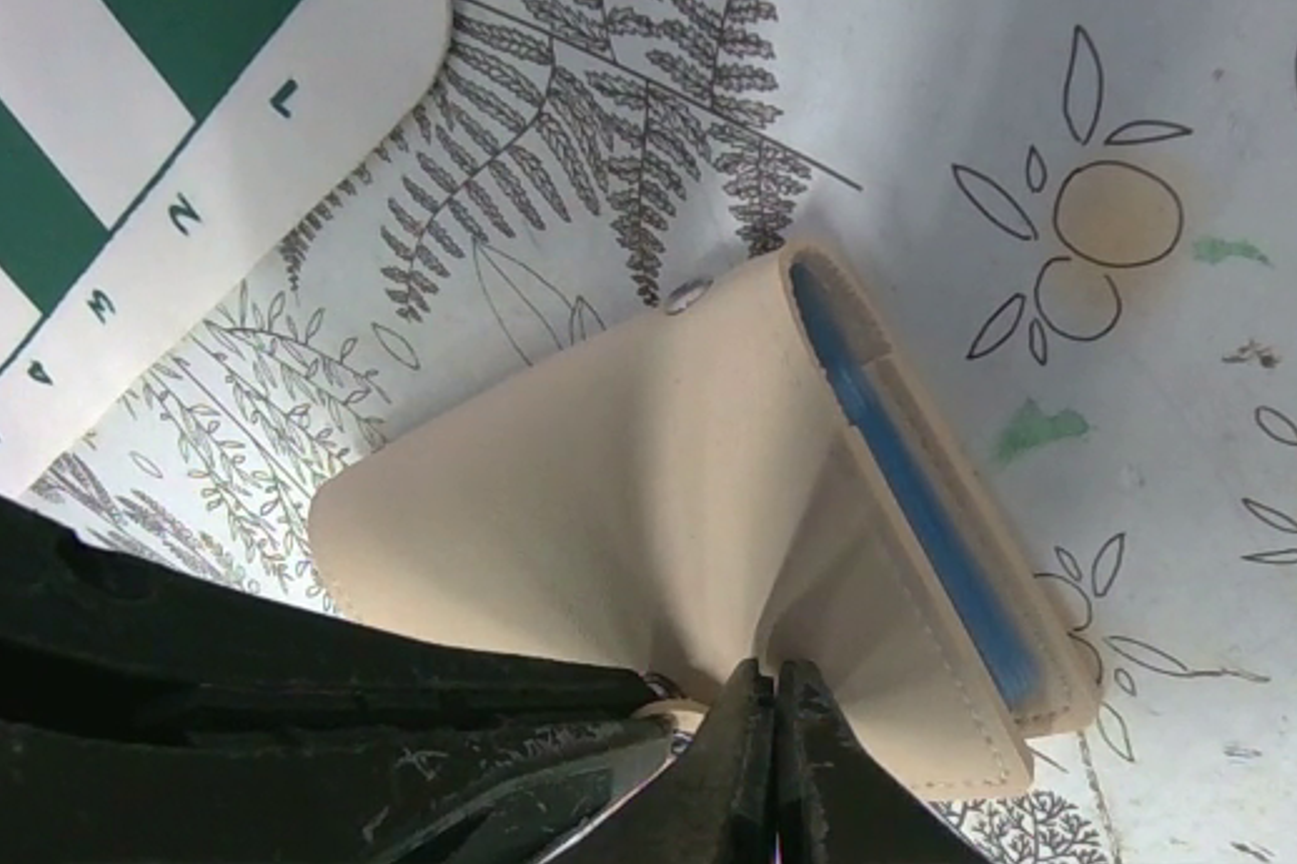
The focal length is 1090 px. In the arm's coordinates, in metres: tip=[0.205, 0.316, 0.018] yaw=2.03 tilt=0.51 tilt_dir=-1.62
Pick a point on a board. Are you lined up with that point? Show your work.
Board: pixel (41, 123)
Where the gripper would land: (823, 621)
Error right in the picture ≈ -0.136 m
Error up in the picture ≈ 0.058 m
Picture right, in the arm's axes = (cos(yaw), sin(yaw)) = (cos(2.03), sin(2.03)) = (-0.443, 0.896)
Picture up, in the arm's axes = (-sin(yaw), cos(yaw)) = (-0.896, -0.443)
Move = error right · picture right + error up · picture up = -0.136 · (-0.443, 0.896) + 0.058 · (-0.896, -0.443) = (0.008, -0.148) m
Goal = tip + move = (0.205, 0.316) + (0.008, -0.148) = (0.213, 0.168) m
Distance to move = √(0.008² + (-0.148)²) = 0.148 m
Lined up (within 0.02 m)? 0.148 ≥ 0.02, so no
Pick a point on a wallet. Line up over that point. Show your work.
Wallet: pixel (697, 502)
Where the gripper would land: (823, 621)
Error right in the picture ≈ -0.012 m
Error up in the picture ≈ 0.025 m
Picture right, in the arm's axes = (cos(yaw), sin(yaw)) = (cos(2.03), sin(2.03)) = (-0.443, 0.896)
Picture up, in the arm's axes = (-sin(yaw), cos(yaw)) = (-0.896, -0.443)
Move = error right · picture right + error up · picture up = -0.012 · (-0.443, 0.896) + 0.025 · (-0.896, -0.443) = (-0.017, -0.022) m
Goal = tip + move = (0.205, 0.316) + (-0.017, -0.022) = (0.188, 0.294) m
Distance to move = √((-0.017)² + (-0.022)²) = 0.028 m
Already lined up (within 0.02 m)? 0.028 ≥ 0.02, so no
